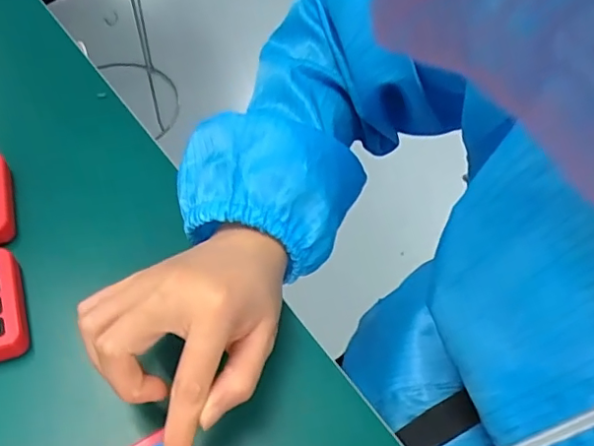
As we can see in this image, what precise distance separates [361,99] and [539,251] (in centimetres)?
14.8

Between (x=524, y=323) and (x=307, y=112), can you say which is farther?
(x=307, y=112)

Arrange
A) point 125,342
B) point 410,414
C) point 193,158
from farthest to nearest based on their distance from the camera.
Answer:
point 410,414, point 193,158, point 125,342

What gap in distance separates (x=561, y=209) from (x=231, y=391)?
165mm

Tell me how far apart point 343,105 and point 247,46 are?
1.281 metres

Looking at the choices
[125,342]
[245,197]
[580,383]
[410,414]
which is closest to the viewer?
[125,342]

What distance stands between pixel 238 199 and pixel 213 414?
0.122 metres

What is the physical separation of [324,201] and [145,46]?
131.3cm

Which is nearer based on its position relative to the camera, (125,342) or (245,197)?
(125,342)

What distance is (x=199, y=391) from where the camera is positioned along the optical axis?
0.238m

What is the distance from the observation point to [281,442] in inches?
11.92

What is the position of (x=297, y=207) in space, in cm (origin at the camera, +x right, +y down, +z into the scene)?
(-0.1, -0.8, 31.1)

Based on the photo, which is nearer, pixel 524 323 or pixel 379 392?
pixel 524 323

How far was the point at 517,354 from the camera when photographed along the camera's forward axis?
10.91 inches

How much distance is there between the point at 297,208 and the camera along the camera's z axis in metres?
0.311

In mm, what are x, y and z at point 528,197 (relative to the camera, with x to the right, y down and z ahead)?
(101, -10, 261)

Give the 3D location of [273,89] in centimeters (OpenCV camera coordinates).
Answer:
(-1.7, -8.8, 37.9)

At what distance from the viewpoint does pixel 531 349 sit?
0.272m

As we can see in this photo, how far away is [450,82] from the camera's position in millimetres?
357

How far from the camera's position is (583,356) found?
0.255 metres

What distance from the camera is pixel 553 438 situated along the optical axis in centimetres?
26.2

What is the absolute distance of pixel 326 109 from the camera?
381 millimetres

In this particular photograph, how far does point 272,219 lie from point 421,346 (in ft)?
0.581
